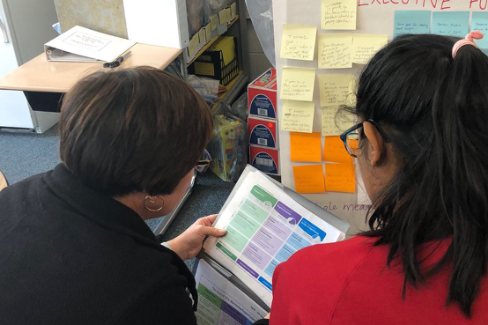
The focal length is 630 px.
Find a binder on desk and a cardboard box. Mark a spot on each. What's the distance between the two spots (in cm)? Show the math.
Binder on desk: at (85, 47), depth ≈ 167.7 cm
Cardboard box: at (262, 96), depth ≈ 183.9 cm
Offset across the image ≈ 47.3 cm
Depth offset = 183.9 − 167.7 = 16.2 cm
Distance = √(offset across the image² + depth offset²) = √(47.3² + 16.2²) = 50.0 cm
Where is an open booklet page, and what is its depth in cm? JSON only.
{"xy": [263, 232], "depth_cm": 115.4}
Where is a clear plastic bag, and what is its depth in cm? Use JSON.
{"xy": [261, 17], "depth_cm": 147.5}
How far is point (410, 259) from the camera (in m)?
0.73
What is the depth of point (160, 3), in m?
1.65
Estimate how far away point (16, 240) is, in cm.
82.7
